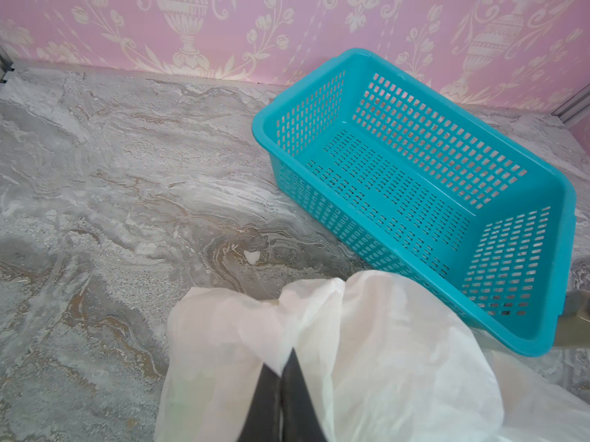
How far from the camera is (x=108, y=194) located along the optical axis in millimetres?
316

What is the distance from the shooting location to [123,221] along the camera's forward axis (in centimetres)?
30.4

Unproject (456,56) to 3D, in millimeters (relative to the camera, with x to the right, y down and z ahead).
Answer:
(314, -300, 497)

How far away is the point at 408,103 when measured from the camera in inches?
15.42

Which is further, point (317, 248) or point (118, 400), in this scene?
point (317, 248)

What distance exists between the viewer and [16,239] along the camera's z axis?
27.1 centimetres

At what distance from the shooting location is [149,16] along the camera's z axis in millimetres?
380

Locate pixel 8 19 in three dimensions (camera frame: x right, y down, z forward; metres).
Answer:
(-0.452, -0.297, 0.361)

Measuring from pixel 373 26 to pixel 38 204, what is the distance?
56.1 cm

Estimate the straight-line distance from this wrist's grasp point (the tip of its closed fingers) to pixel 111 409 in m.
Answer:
0.24

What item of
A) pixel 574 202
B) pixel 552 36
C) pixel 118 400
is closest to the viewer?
pixel 118 400

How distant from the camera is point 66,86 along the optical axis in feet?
1.25

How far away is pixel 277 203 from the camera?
36.2 centimetres

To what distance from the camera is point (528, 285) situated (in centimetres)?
27.7

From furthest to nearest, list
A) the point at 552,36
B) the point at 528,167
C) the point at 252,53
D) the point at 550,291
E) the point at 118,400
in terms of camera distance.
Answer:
the point at 552,36 > the point at 252,53 > the point at 528,167 > the point at 550,291 > the point at 118,400

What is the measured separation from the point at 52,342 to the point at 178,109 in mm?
337

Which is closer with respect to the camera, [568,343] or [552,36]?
[568,343]

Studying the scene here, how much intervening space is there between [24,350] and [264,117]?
330mm

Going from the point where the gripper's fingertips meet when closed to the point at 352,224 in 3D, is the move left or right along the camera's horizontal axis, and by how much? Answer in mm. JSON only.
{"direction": "right", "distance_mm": 69}

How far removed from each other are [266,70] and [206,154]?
22.1 cm

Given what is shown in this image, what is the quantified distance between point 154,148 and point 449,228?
18.41 inches

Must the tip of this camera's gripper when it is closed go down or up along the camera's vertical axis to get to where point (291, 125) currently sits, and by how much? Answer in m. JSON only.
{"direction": "up", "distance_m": 0.172}

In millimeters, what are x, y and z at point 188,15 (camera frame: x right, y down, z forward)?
(-172, -310, 385)

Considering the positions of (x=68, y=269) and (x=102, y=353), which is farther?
(x=68, y=269)

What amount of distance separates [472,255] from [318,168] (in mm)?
256

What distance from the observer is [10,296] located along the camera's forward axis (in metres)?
0.25

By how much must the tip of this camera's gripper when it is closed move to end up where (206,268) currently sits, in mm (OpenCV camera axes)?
(-104, 5, 206)
